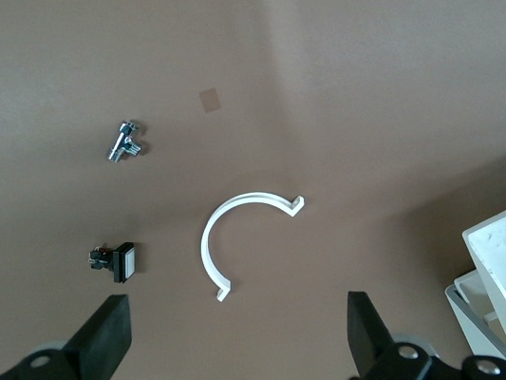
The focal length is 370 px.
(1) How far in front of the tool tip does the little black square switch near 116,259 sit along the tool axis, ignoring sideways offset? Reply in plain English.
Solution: Depth-wise, along the approach, the little black square switch near 116,259 lies in front of the fingers by 0.357 meters.
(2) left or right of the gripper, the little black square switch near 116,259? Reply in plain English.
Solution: Compared with the jaws, the little black square switch near 116,259 is off to the left.
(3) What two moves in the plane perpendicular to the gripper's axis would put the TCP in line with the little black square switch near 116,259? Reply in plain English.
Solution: In the gripper's frame, pointing the fingers straight at the little black square switch near 116,259 calls for a shift of 0.204 meters left and 0.113 meters down.
